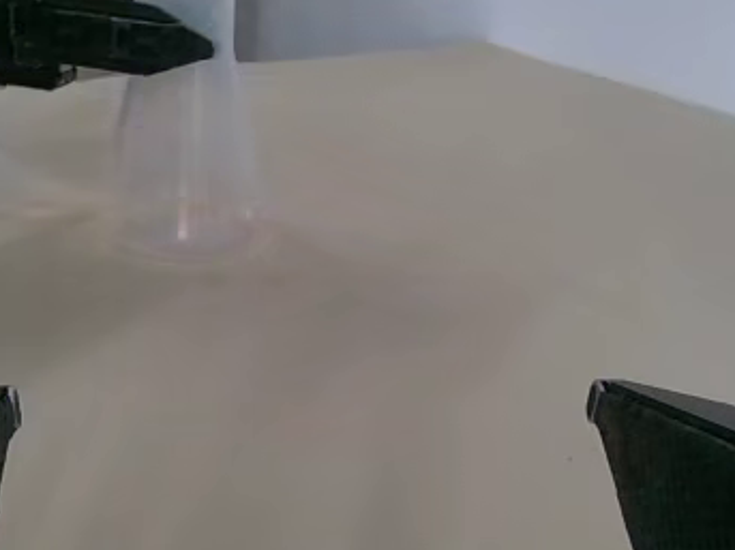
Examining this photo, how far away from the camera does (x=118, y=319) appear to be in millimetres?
356

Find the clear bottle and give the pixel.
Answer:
(178, 120)

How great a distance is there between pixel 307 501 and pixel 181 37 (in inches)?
8.34

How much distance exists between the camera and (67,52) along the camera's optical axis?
1.171ft

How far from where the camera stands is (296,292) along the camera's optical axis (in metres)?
0.392

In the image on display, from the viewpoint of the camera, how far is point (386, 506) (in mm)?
255

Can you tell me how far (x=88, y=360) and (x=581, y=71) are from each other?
65.7 centimetres

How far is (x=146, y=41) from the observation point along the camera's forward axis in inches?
14.22

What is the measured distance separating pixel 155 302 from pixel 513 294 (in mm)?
164

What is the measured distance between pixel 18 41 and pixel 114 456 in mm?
191

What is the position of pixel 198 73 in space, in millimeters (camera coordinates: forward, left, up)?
(382, 76, 89)

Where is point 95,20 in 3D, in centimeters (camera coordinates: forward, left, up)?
(35.4, 11.4, 10.6)

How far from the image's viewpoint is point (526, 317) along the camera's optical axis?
0.381 m

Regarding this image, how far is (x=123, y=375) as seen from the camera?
12.45 inches

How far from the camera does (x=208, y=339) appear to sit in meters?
0.347
